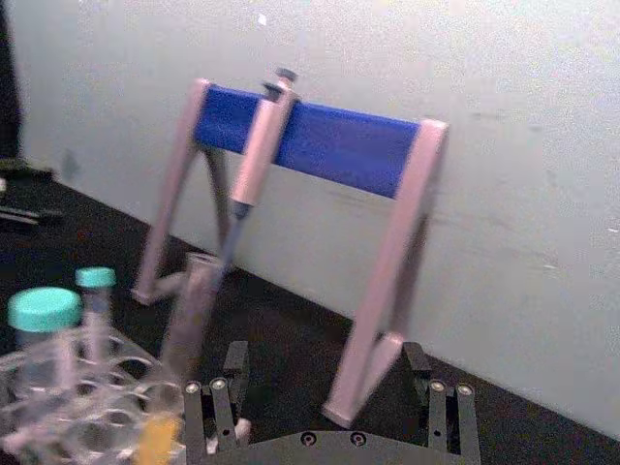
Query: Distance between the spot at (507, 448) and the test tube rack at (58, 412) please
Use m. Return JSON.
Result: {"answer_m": 0.379}
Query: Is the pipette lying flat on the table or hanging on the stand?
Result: Hanging on the stand
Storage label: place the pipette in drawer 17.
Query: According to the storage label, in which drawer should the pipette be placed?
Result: Drawer 17
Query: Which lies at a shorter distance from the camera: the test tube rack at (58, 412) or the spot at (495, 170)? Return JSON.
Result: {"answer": "test tube rack at (58, 412)"}
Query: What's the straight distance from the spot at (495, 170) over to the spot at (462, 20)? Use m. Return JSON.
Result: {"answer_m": 0.158}
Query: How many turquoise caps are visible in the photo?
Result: There are two turquoise caps visible.
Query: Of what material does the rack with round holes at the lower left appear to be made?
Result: Clear plastic
